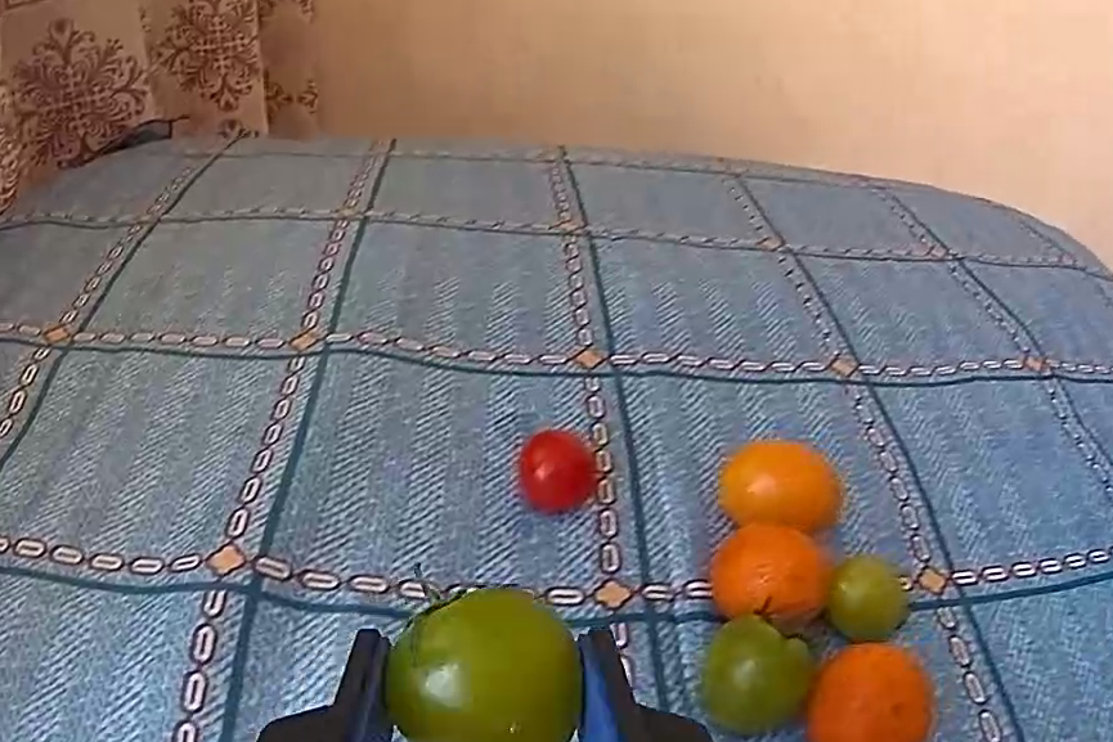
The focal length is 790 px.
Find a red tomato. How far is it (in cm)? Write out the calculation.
Position in the image: (557, 471)
Edge pixels: (558, 430), (558, 515)
Size in the image = 515 - 430 = 85 px
Real size ≈ 3.0 cm
Distance from the camera = focal length · real size / size in the image = 790 · 3.0 / 85 = 27.9 cm
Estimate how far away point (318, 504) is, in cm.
27.2
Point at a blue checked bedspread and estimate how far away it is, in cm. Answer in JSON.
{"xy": [364, 426], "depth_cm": 30.5}
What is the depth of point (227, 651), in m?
0.225
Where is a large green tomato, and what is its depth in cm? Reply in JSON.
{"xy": [487, 689], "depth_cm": 10.2}
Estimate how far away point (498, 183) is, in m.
0.495
